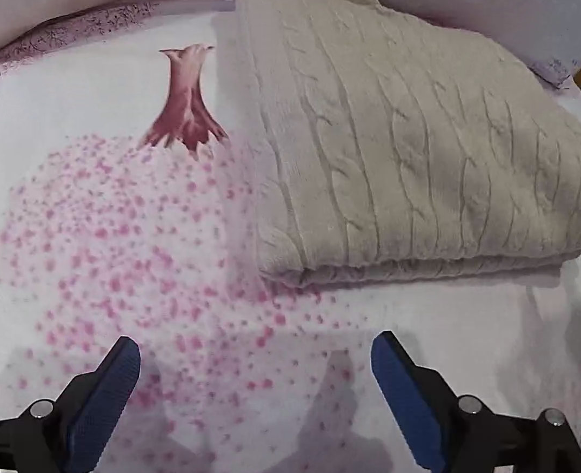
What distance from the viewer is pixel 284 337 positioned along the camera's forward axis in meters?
0.111

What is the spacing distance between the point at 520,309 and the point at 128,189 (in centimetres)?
19.4

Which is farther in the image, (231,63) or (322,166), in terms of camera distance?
(231,63)

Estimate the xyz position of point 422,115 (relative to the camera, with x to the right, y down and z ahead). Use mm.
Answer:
(52, -47, 116)

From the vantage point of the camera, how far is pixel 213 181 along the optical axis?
0.422 ft

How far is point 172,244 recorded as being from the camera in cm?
11.4

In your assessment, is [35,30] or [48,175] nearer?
[48,175]

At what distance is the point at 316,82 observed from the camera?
0.370 ft

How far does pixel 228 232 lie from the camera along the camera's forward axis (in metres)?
0.121

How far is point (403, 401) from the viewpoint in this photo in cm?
8.2

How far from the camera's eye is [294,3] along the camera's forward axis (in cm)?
13.5

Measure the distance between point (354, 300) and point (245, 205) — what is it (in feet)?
0.182

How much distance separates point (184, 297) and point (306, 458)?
0.070 m

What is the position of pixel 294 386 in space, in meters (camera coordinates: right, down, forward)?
(0.002, 0.050, 0.105)

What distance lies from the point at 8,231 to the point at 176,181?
73 mm

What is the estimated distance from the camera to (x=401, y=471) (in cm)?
9.8

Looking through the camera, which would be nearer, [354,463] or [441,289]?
[354,463]

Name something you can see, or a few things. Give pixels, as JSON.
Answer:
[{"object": "cream cable-knit sweater", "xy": [415, 157]}]
